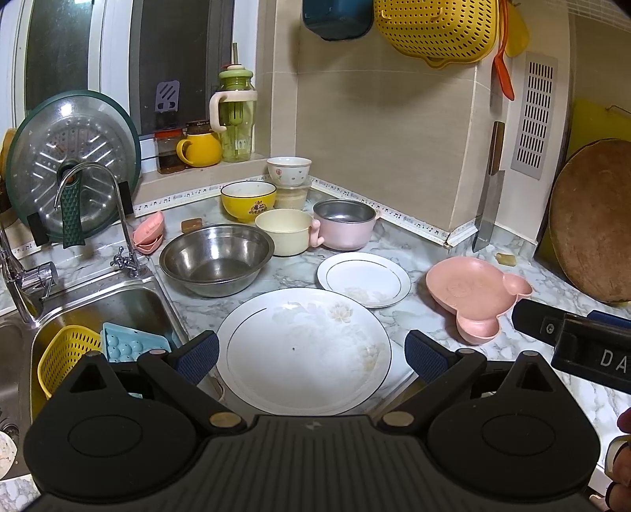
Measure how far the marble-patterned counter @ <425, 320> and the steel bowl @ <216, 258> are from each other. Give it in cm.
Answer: 37.5 cm.
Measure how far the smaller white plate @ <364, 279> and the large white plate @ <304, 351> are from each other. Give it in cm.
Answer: 19.5 cm.
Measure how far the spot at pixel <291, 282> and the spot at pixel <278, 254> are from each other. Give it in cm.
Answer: 8.2 cm.
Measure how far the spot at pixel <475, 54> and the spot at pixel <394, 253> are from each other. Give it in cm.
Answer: 41.6 cm.
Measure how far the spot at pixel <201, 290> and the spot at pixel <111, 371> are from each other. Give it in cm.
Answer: 35.7 cm.
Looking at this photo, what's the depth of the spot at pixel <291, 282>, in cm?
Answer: 48.4 cm.
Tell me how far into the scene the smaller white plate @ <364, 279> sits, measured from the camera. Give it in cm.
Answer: 49.6 cm.
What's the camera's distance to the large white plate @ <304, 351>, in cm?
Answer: 34.7 cm.
